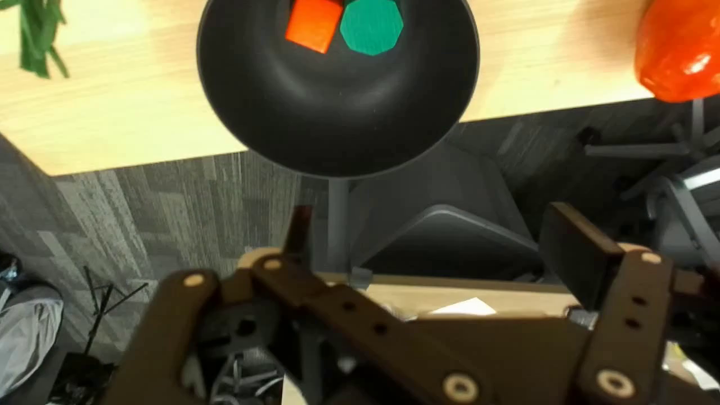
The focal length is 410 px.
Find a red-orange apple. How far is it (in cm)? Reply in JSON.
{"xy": [683, 54], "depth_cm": 25.5}
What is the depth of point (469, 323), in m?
0.093
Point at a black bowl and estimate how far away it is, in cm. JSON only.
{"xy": [338, 135], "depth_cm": 32.2}
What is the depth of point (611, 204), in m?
1.894
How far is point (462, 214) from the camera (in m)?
1.231
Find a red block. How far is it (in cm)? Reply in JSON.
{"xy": [315, 23], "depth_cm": 26.9}
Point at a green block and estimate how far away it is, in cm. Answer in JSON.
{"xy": [371, 27], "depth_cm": 25.9}
